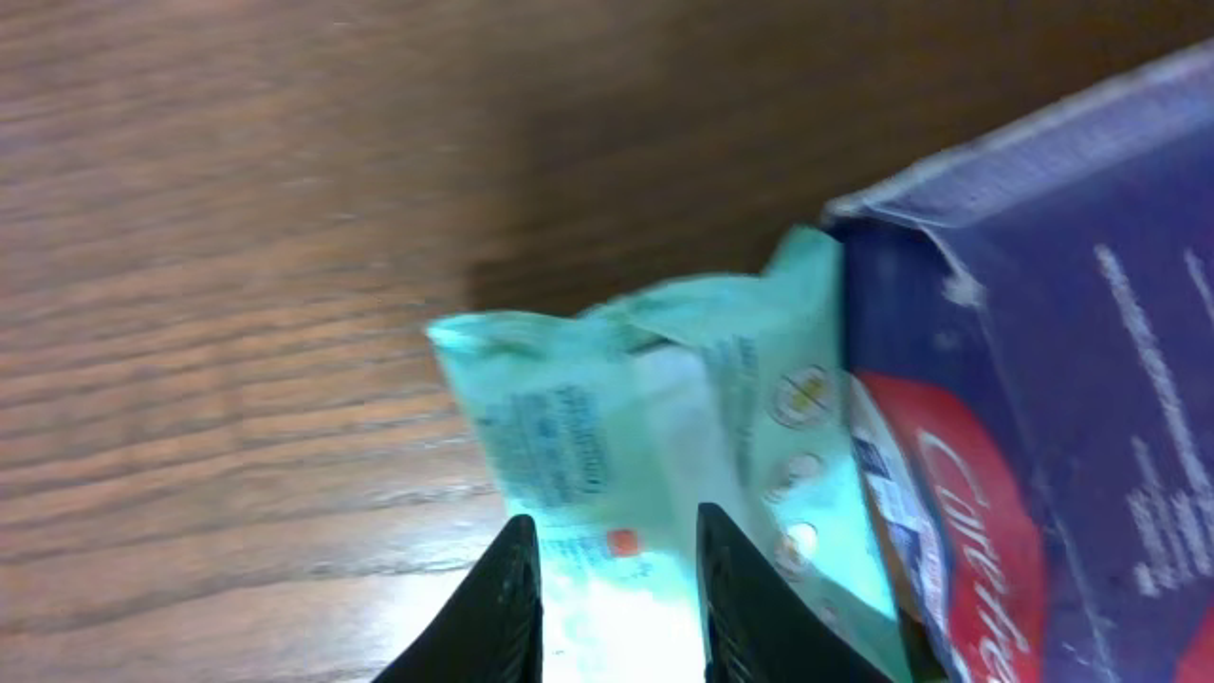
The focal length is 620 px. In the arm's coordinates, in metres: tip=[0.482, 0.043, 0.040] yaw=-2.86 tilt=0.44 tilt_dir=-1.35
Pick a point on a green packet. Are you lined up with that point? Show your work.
Green packet: pixel (655, 405)
Spot straight below the gripper: (598, 526)
Gap right in the picture: about 0.010 m
Gap up in the picture: about 0.023 m
Picture right, in the arm's axes = (cos(yaw), sin(yaw)) = (cos(-2.86), sin(-2.86)) = (-0.961, -0.278)
Picture up, in the arm's axes = (-sin(yaw), cos(yaw)) = (0.278, -0.961)
Move = gap right * picture right + gap up * picture up = 0.010 * (-0.961, -0.278) + 0.023 * (0.278, -0.961) = (-0.003, -0.025) m
New position = tip + move = (0.482, 0.043) + (-0.003, -0.025) = (0.479, 0.018) m
Distance to move = sqrt((-0.003)^2 + (-0.025)^2) = 0.025 m
Lined up (within 0.02 m)? 0.025 >= 0.02, so no
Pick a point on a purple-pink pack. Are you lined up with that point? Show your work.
Purple-pink pack: pixel (1030, 245)
Spot straight below the gripper: (598, 526)
Gap right in the picture: about 0.062 m
Gap up in the picture: about 0.049 m
Picture right, in the arm's axes = (cos(yaw), sin(yaw)) = (cos(-2.86), sin(-2.86)) = (-0.961, -0.278)
Picture up, in the arm's axes = (-sin(yaw), cos(yaw)) = (0.278, -0.961)
Move = gap right * picture right + gap up * picture up = 0.062 * (-0.961, -0.278) + 0.049 * (0.278, -0.961) = (-0.046, -0.064) m
New position = tip + move = (0.482, 0.043) + (-0.046, -0.064) = (0.436, -0.021) m
Distance to move = sqrt((-0.046)^2 + (-0.064)^2) = 0.079 m
Lined up (within 0.02 m)? 0.079 >= 0.02, so no
